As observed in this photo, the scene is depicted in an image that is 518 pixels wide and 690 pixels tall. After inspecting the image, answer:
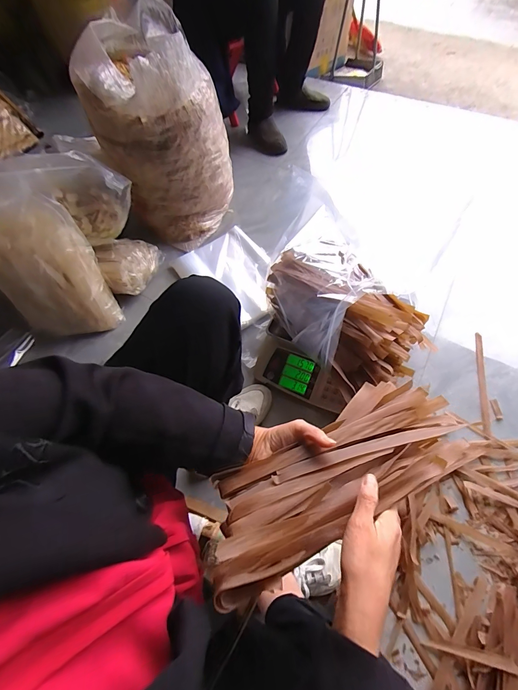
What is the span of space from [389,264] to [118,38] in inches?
67.66

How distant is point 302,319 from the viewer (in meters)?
0.663

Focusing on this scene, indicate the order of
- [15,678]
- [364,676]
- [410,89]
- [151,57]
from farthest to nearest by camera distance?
[410,89]
[151,57]
[364,676]
[15,678]

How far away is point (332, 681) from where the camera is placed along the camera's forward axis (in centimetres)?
23.7

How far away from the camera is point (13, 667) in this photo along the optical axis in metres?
0.175

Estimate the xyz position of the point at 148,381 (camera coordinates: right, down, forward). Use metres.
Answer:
(-0.130, 0.042, 0.382)

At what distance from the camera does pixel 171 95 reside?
2.451ft

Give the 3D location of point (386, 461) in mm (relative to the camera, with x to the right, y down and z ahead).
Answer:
(157, 140, 375)

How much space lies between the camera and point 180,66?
0.705 m

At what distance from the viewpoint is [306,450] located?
0.392 meters

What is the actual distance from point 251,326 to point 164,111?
582mm

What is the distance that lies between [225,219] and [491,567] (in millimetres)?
1203

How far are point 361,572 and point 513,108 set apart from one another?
2092 mm

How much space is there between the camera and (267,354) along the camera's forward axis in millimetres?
819

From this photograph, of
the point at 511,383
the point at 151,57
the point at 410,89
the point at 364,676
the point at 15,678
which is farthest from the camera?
the point at 410,89

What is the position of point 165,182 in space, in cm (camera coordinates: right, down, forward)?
(-27.3, -48.6, 92.6)

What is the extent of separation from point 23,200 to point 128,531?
2.672ft

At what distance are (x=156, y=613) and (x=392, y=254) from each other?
2109mm

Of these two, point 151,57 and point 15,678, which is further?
point 151,57

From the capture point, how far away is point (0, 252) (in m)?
0.768

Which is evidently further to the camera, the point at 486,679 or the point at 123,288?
the point at 123,288

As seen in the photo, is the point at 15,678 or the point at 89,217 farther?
the point at 89,217

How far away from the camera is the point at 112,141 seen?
85.3 cm
